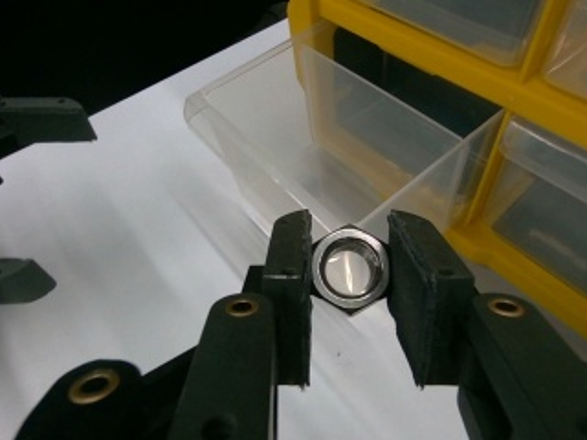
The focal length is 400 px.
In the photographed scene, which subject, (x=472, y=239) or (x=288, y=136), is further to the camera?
(x=288, y=136)

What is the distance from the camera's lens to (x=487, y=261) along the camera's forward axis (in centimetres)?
22.3

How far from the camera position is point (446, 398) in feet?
0.646

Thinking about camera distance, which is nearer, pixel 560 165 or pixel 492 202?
pixel 560 165

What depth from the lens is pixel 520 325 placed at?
6.1cm

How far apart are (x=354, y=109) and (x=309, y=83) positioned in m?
0.040

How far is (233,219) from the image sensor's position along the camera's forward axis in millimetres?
285

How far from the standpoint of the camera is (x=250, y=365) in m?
0.056

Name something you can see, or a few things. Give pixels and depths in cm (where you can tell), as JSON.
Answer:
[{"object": "pulled-out clear drawer", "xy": [331, 153]}, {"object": "steel hex nut", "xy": [349, 266], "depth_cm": 9.0}]

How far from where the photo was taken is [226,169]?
314mm

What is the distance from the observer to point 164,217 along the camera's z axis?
0.294m

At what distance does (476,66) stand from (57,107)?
0.650 ft

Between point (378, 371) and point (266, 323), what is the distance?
0.167 m

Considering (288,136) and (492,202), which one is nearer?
(492,202)

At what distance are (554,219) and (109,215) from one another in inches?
11.28

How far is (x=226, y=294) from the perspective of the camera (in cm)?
25.0

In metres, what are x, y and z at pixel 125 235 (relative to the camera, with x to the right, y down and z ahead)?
(-0.118, 0.011, 0.289)

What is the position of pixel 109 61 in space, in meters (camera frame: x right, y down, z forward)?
(-0.442, -0.382, 0.977)
